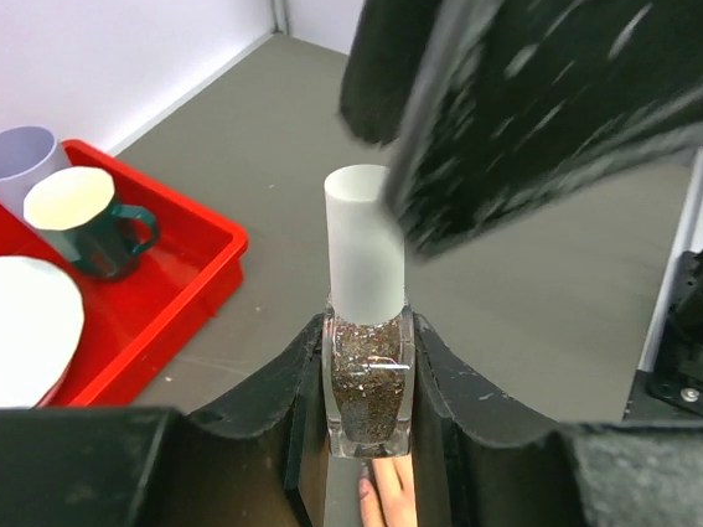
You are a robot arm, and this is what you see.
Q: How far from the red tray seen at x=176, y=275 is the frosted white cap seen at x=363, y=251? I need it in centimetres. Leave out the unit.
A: 50.9
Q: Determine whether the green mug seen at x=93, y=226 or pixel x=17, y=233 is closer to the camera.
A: green mug seen at x=93, y=226
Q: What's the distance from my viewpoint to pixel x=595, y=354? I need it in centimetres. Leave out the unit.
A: 49.0
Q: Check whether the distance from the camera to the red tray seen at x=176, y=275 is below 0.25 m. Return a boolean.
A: False
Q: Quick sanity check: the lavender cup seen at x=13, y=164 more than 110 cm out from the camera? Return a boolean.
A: False
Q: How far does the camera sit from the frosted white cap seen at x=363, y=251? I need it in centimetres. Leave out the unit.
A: 9.4
